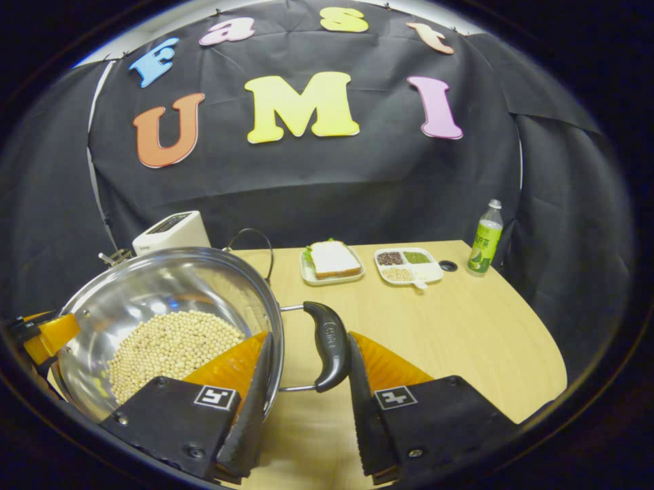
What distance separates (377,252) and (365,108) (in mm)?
545

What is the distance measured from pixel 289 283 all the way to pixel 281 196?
0.356 meters

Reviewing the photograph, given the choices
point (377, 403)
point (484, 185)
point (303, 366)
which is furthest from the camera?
point (484, 185)

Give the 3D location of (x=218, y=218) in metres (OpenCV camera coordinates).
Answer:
(-0.377, -0.107, 0.694)

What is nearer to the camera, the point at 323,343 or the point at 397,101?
the point at 323,343

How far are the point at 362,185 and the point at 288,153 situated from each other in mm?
273

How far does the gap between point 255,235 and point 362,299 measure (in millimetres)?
474

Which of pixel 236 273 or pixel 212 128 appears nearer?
pixel 236 273

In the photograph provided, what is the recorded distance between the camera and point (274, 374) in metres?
0.102

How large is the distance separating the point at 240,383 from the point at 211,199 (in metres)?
0.727

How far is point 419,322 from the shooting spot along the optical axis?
1.198 ft

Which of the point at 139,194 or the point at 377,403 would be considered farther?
the point at 139,194

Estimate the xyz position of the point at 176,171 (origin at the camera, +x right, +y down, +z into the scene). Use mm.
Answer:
(-506, -293, 583)

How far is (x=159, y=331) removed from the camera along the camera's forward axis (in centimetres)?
18.3

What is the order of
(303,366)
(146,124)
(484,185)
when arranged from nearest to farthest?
(303,366) → (146,124) → (484,185)

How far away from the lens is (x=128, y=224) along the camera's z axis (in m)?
0.552

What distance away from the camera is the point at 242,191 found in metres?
0.675

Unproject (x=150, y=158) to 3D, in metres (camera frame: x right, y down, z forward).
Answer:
(-0.608, -0.359, 0.526)

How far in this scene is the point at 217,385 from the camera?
0.070 m

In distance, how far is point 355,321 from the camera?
0.386 meters

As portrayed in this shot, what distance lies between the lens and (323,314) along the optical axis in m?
0.148

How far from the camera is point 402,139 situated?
2.084ft

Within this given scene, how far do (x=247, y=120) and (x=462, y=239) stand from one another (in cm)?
96.4
